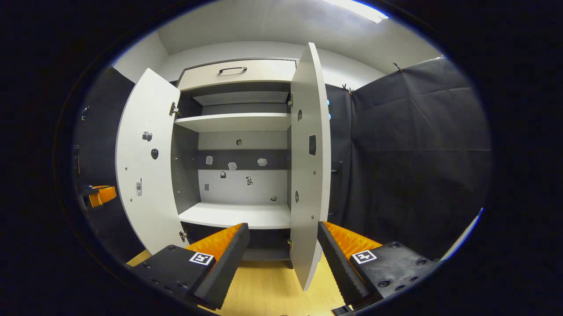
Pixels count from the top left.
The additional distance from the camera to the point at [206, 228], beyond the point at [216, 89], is 11.0 cm.
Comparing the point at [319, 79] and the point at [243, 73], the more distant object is the point at [243, 73].
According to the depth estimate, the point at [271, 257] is 47.8 cm from the camera.
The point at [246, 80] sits 45.6 cm from the camera.
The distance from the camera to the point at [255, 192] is 71.8 cm.
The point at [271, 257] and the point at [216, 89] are 87.1 cm apart.
